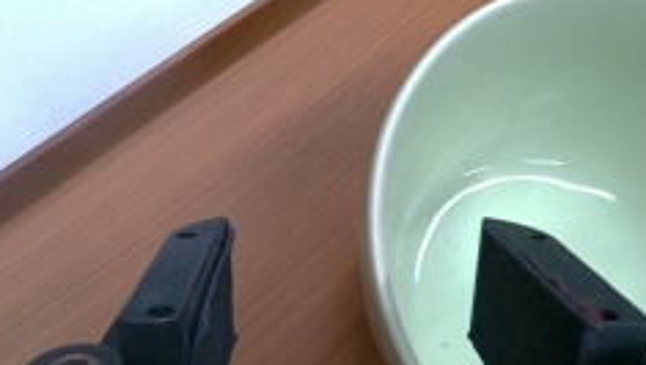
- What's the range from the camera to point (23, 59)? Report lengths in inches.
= 6.9
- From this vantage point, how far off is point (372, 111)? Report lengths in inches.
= 7.5
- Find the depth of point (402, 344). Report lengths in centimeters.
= 10.4
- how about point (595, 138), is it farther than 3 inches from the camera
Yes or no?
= yes
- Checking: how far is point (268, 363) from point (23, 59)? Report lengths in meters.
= 0.115
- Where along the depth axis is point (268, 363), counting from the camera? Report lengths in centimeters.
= 15.6
